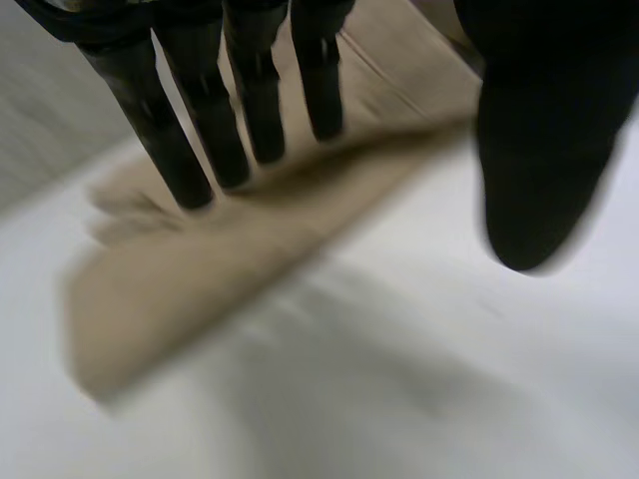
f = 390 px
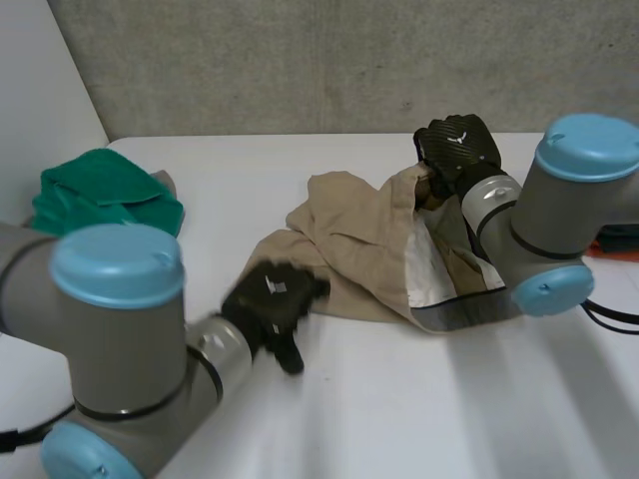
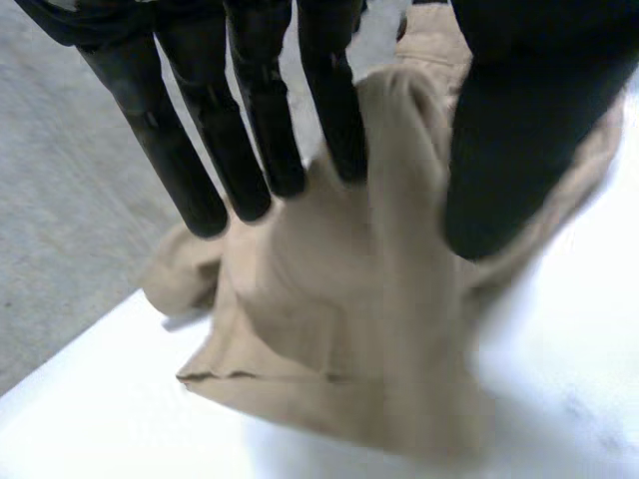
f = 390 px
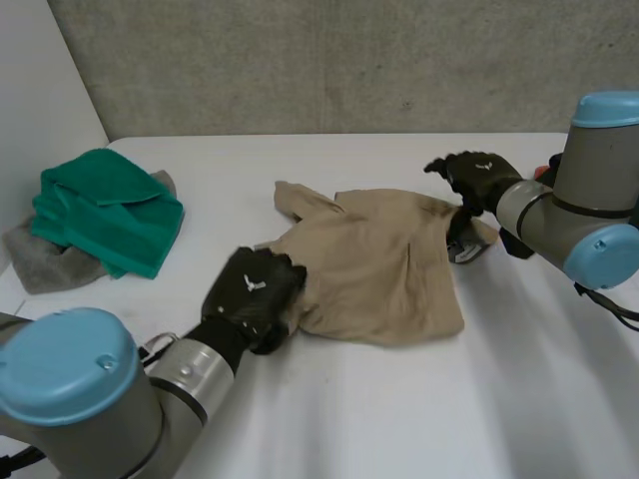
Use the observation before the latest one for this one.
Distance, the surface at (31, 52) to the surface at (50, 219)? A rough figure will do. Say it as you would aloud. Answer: twenty-five centimetres
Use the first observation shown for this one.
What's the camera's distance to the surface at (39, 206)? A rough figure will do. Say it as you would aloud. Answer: fifty-five centimetres
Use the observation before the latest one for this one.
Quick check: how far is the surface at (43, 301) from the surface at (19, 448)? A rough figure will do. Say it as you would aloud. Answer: twenty-nine centimetres
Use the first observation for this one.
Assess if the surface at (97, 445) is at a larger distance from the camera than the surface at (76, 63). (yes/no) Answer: no
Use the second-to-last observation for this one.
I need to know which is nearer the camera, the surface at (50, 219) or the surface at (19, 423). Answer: the surface at (19, 423)
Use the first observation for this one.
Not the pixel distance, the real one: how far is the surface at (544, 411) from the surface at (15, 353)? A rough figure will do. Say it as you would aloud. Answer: thirty-four centimetres
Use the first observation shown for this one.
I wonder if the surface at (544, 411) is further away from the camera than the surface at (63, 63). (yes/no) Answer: no
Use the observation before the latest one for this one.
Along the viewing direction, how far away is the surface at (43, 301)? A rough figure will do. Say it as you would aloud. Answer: fifty-nine centimetres
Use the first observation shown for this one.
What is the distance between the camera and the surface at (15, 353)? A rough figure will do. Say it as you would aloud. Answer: twenty-eight centimetres
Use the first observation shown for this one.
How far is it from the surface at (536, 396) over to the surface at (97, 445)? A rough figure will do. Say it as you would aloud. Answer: twenty-two centimetres
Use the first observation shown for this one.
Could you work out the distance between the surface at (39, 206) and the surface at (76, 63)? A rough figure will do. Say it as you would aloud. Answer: twenty-four centimetres
